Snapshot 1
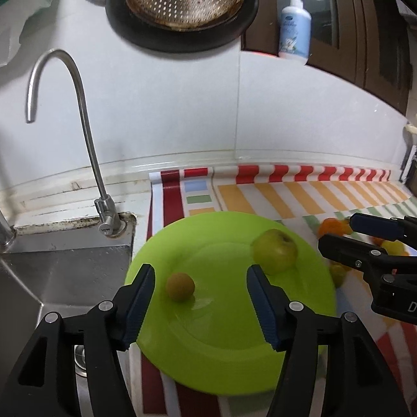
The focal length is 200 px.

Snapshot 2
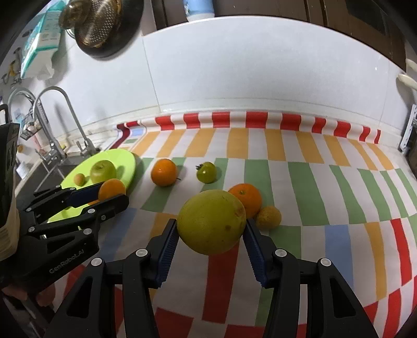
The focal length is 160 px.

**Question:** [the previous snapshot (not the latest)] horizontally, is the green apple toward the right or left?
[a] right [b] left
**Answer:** [a] right

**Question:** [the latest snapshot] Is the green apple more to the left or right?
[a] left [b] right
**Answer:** [a] left

